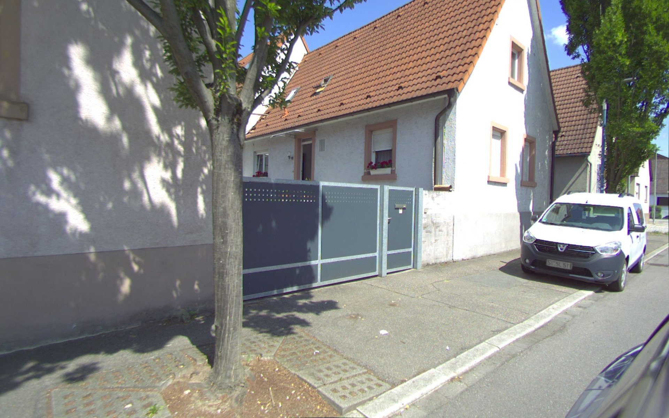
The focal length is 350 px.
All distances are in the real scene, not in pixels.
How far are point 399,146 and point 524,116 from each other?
465 cm

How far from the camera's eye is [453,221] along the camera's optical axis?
8.23 meters

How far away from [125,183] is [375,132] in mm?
7804

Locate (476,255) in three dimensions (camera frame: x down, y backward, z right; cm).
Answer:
(126, -899, 381)

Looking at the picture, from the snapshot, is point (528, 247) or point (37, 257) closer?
point (37, 257)

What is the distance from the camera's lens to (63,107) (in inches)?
133

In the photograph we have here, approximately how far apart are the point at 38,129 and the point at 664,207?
2309 inches

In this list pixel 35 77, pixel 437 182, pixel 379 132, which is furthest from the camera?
pixel 379 132

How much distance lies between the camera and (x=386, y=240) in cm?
668

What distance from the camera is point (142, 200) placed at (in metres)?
3.86

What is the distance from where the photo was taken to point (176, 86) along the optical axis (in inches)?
96.1

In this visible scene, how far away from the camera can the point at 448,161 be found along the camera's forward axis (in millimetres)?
8461

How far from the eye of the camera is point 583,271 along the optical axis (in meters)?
6.34

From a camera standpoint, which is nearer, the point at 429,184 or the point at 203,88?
the point at 203,88

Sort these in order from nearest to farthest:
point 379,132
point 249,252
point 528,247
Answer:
point 249,252 < point 528,247 < point 379,132

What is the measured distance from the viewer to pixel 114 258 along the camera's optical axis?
3670mm

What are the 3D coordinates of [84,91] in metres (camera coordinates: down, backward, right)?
(-1.10, -3.48, -2.47)

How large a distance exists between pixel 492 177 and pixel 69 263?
931cm

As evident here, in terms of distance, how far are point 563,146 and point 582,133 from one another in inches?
41.8

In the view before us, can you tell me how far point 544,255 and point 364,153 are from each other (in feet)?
18.2

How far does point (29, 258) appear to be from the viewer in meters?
3.21

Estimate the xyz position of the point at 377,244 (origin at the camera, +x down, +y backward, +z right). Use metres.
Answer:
(0.74, -6.67, 0.91)

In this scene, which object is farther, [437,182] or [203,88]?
[437,182]
